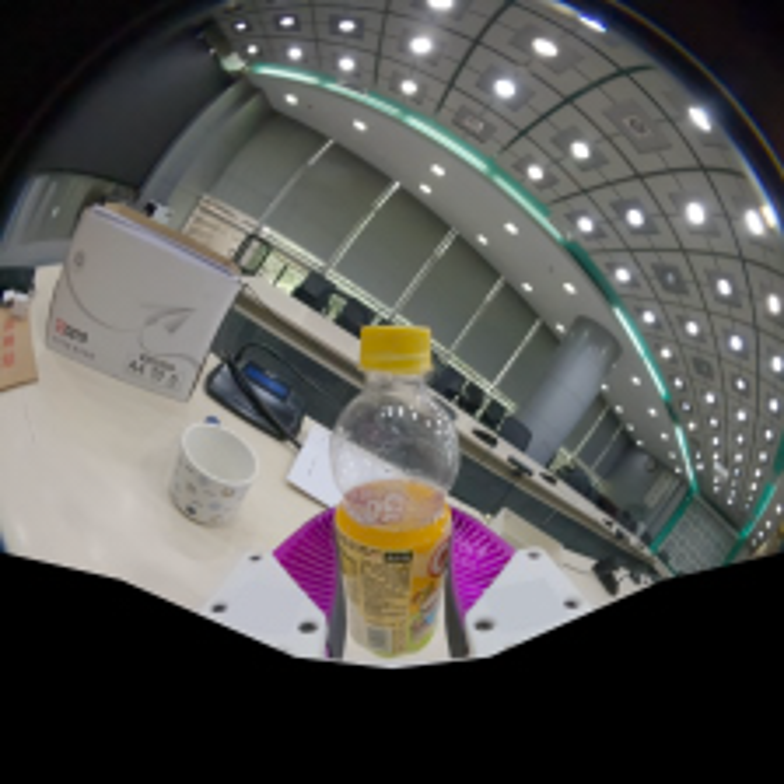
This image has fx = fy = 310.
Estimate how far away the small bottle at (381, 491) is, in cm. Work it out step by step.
Physical size ≈ 3.6 cm
Opposite edges: (344, 491), (446, 491)
Size in pixels = 446 - 344 = 102 px
Distance from the camera = focal length * physical size / size in pixels = 310 * 3.6 / 102 = 10.9 cm
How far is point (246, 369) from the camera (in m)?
0.569
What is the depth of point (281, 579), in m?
0.081
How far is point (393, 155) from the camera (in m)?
3.358
